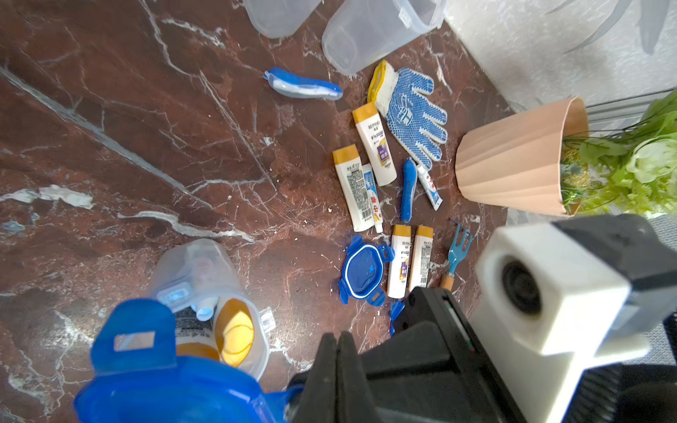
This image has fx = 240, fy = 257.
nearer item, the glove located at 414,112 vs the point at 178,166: the point at 178,166
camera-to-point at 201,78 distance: 25 centimetres
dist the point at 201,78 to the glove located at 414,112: 34 centimetres
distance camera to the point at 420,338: 12 centimetres
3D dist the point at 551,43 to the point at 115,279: 85 centimetres
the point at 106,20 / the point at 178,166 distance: 13 centimetres
